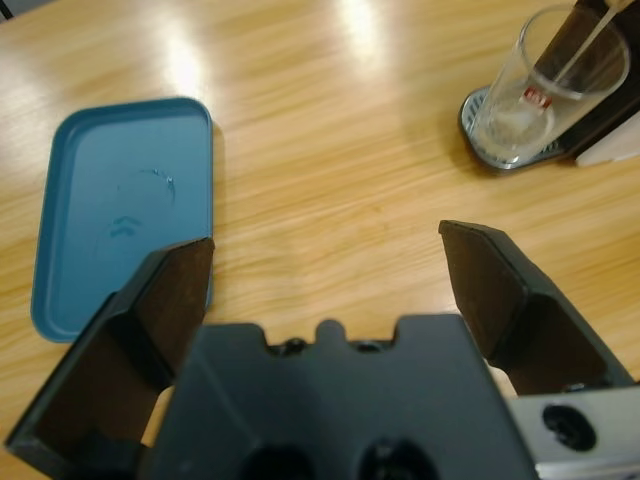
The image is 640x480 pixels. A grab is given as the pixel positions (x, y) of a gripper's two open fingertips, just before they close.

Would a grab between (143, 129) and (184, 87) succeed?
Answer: Yes

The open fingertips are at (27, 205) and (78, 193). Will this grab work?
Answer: Yes

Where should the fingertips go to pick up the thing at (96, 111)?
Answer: [[42, 178], [71, 175]]

